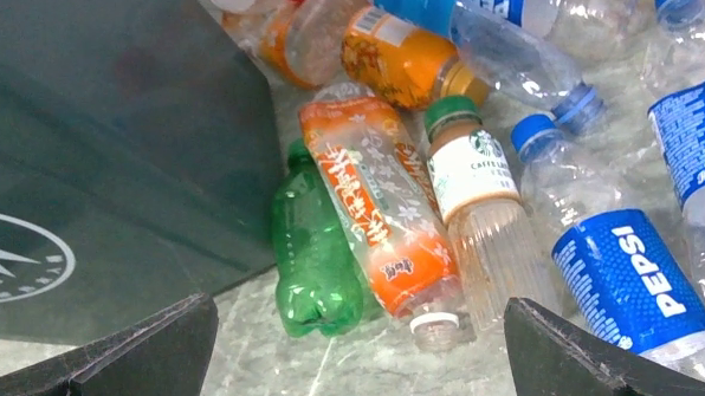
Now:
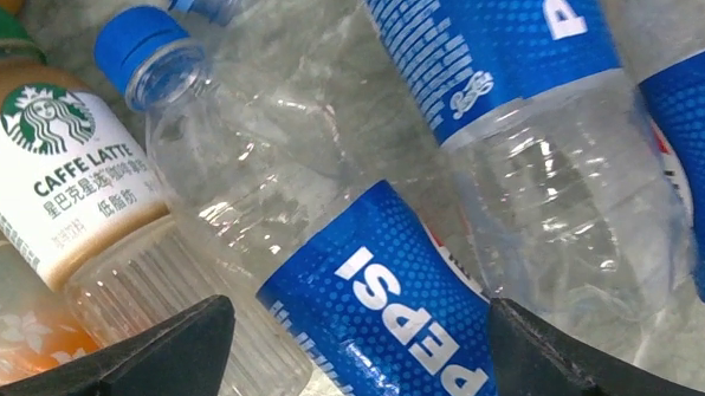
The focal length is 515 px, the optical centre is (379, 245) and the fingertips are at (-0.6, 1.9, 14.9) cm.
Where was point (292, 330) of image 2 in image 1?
[571, 260]
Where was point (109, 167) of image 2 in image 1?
[503, 170]
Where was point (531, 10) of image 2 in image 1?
out of view
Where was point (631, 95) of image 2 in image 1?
out of view
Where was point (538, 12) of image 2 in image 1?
out of view
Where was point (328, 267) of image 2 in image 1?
[607, 227]
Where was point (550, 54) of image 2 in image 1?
out of view
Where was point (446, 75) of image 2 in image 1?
[698, 163]
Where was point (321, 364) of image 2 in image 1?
[585, 279]
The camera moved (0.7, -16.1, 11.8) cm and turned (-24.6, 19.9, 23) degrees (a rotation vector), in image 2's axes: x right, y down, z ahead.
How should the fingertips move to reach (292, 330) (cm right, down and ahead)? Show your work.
Same point in image 1: (571, 260)
Lens distortion: small
With the camera's turn undone = (571, 260) rotated by (24.6, -19.9, -23) degrees = (340, -9)
Disparity in y = -9 - 330 = -339 px
Pixels from centre = -9 - 245 = -254 px
Depth = (focal length * move down - pixels from centre * move ahead) / disparity = (515 * (-16.1) - (-254) * 11.8) / (-339) = (-8291.5 - (-2997.2)) / (-339) = -5294.3 / (-339) = 15.6 cm
Right of the camera = (x - centre x) * depth / focal length = (292 - 379) * 15.6 / 515 = -2.6 cm
Down from the camera = (y - centre y) * depth / focal length = (330 - 245) * 15.6 / 515 = 2.6 cm
From the fingertips = (right, down, depth) - fingertips = (-2.6, 2.6, 15.6) - (-0.6, 1.9, 14.9) = (-2.0, 0.7, 0.7) cm
If I closed now, would that point be between the fingertips? maybe
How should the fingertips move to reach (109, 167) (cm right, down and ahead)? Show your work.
Same point in image 1: (503, 170)
Lens distortion: small
With the camera's turn undone = (503, 170) rotated by (24.6, -19.9, -23) degrees = (233, -96)
Disparity in y = -96 - 167 = -263 px
Pixels from centre = -96 - 245 = -341 px
Depth = (focal length * move down - pixels from centre * move ahead) / disparity = (515 * (-16.1) - (-341) * 11.8) / (-263) = (-8291.5 - (-4023.8)) / (-263) = -4267.7 / (-263) = 16.2 cm
Right of the camera = (x - centre x) * depth / focal length = (109 - 379) * 16.2 / 515 = -8.5 cm
Down from the camera = (y - centre y) * depth / focal length = (167 - 245) * 16.2 / 515 = -2.5 cm
From the fingertips = (right, down, depth) - fingertips = (-8.5, -2.5, 16.2) - (-0.6, 1.9, 14.9) = (-7.9, -4.4, 1.3) cm
If I closed now, would that point be between the fingertips? no
